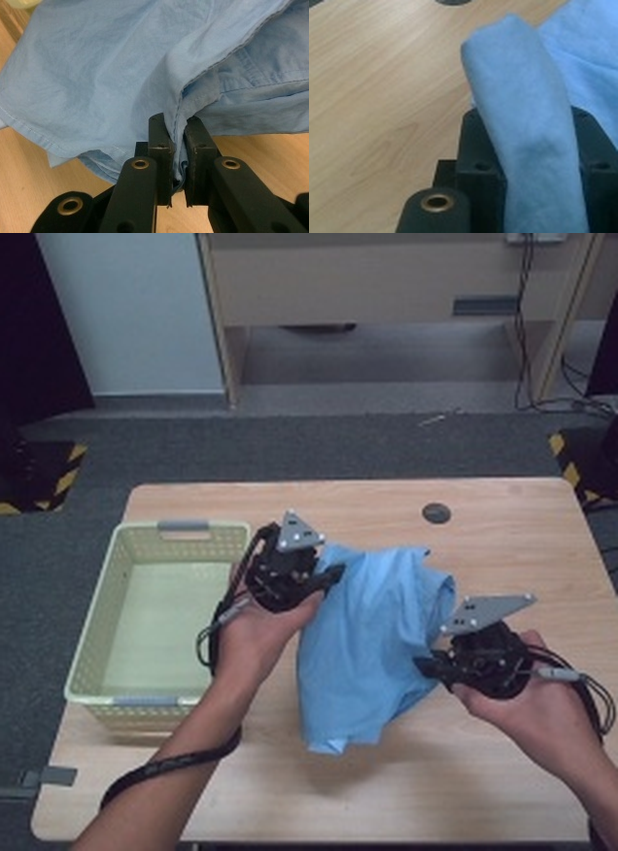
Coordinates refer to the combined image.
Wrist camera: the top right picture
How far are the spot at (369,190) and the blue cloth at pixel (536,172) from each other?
~8.8 inches
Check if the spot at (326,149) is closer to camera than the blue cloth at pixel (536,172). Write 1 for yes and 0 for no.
0
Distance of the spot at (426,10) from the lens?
~15.7 inches
